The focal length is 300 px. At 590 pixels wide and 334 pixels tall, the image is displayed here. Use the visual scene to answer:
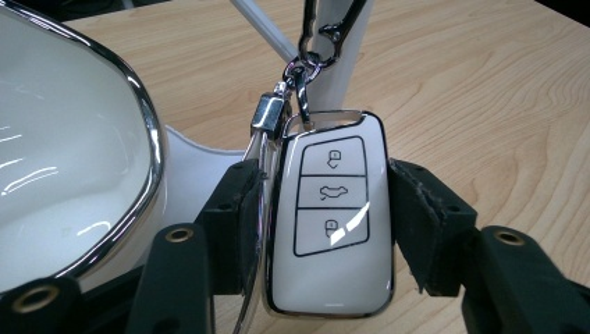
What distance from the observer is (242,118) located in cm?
23.6

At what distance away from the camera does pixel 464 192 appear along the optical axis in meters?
0.212

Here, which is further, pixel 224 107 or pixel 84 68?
pixel 224 107

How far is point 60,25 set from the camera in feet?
0.415

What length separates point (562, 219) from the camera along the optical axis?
20.5 cm

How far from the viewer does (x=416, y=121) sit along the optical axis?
0.250 m

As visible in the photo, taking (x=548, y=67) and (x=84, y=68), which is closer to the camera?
(x=84, y=68)

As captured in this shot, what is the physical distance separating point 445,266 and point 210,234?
2.22 inches

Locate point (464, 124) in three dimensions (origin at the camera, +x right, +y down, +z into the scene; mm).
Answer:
(142, -36, 252)

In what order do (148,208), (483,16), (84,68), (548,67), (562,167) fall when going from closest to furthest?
(148,208) → (84,68) → (562,167) → (548,67) → (483,16)

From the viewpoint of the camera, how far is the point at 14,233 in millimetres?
150

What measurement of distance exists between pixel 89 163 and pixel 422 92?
10.23 inches

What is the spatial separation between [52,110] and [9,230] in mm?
64

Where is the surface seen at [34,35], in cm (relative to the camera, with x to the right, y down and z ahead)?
(-10.9, -5.5, 12.6)

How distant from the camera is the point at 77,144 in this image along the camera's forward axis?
6.23 inches

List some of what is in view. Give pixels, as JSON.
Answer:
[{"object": "car key fob", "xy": [333, 223]}, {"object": "chrome connector", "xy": [269, 112]}]

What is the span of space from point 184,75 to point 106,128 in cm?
11.9

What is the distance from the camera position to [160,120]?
12.6cm
